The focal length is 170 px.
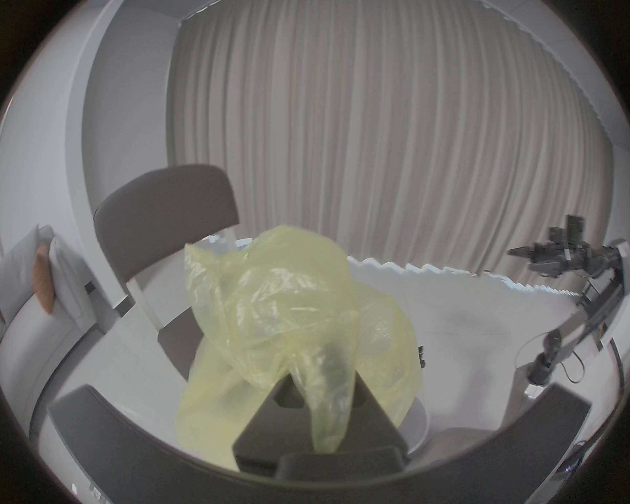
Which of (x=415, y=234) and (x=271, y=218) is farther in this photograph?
(x=271, y=218)

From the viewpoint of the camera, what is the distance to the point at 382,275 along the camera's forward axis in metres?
1.33

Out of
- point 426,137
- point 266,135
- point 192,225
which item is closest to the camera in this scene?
point 192,225

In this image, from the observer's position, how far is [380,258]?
1439 mm

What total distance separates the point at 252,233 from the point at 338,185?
3.075 ft

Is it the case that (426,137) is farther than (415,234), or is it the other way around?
(415,234)

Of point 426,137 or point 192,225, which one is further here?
point 426,137

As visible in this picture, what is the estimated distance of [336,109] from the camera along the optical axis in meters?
1.00

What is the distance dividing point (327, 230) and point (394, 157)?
79.0cm

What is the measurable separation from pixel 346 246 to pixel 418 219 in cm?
63.6

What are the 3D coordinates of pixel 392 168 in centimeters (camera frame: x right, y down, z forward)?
(55.6, -61.7, 109.9)

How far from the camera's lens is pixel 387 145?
1.03m

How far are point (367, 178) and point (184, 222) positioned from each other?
118.1 cm

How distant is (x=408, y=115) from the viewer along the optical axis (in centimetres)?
87.5

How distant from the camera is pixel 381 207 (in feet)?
4.14

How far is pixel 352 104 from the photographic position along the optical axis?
924mm

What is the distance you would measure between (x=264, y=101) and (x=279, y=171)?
0.62 meters

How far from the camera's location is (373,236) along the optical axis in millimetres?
1394

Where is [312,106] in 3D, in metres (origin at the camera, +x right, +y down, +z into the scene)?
(-0.029, -1.102, 1.033)

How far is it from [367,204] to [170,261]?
73.89 inches

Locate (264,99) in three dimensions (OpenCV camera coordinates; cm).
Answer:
(-41.8, -124.9, 105.8)

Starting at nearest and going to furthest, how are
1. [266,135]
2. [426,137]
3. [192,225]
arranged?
[192,225] → [426,137] → [266,135]

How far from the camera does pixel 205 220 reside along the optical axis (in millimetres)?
415
